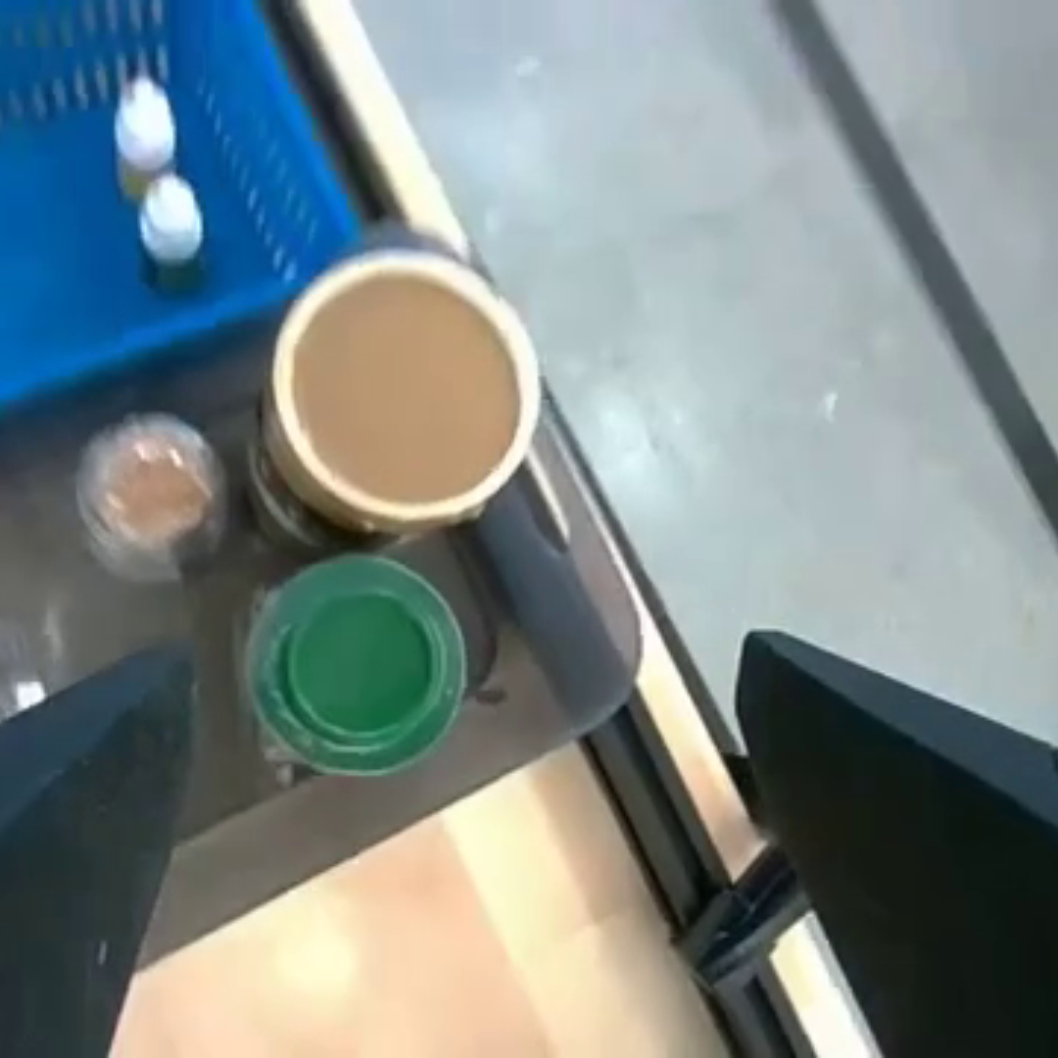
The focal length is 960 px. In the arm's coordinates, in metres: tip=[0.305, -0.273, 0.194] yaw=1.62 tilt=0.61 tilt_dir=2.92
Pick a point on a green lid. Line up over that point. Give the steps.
Green lid: pixel (357, 642)
Going straight down, the gripper lands at: (372, 712)
Error right in the image ≈ -0.003 m
Error up in the image ≈ 0.014 m
Image right, in the arm's axes = (cos(yaw), sin(yaw)) = (cos(1.62), sin(1.62)) = (-0.049, 0.999)
Image up, in the arm's axes = (-sin(yaw), cos(yaw)) = (-0.999, -0.049)
Move = error right × image right + error up × image up = -0.003 × (-0.049, 0.999) + 0.014 × (-0.999, -0.049) = (-0.014, -0.004) m
New position = tip + move = (0.305, -0.273) + (-0.014, -0.004) = (0.291, -0.277) m
Length of the move = √((-0.014)² + (-0.004)²) = 0.015 m
Already lined up (within 0.02 m)? 0.015 < 0.02, so yes
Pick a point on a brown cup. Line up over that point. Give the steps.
Brown cup: pixel (401, 380)
Going straight down, the gripper lands at: (372, 712)
Error right in the image ≈ 0.004 m
Error up in the image ≈ 0.070 m
Image right, in the arm's axes = (cos(yaw), sin(yaw)) = (cos(1.62), sin(1.62)) = (-0.049, 0.999)
Image up, in the arm's axes = (-sin(yaw), cos(yaw)) = (-0.999, -0.049)
Move = error right × image right + error up × image up = 0.004 × (-0.049, 0.999) + 0.070 × (-0.999, -0.049) = (-0.070, 0.001) m
New position = tip + move = (0.305, -0.273) + (-0.070, 0.001) = (0.235, -0.272) m
Length of the move = √((-0.070)² + 0.001²) = 0.070 m
Already lined up (within 0.02 m)? 0.070 ≥ 0.02, so no
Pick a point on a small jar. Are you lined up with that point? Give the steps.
Small jar: pixel (174, 216)
Going straight down, the gripper lands at: (372, 712)
Error right in the image ≈ -0.050 m
Error up in the image ≈ 0.142 m
Image right, in the arm's axes = (cos(yaw), sin(yaw)) = (cos(1.62), sin(1.62)) = (-0.049, 0.999)
Image up, in the arm's axes = (-sin(yaw), cos(yaw)) = (-0.999, -0.049)
Move = error right × image right + error up × image up = -0.050 × (-0.049, 0.999) + 0.142 × (-0.999, -0.049) = (-0.139, -0.057) m
New position = tip + move = (0.305, -0.273) + (-0.139, -0.057) = (0.166, -0.330) m
Length of the move = √((-0.139)² + (-0.057)²) = 0.150 m
Lined up (within 0.02 m)? 0.150 ≥ 0.02, so no
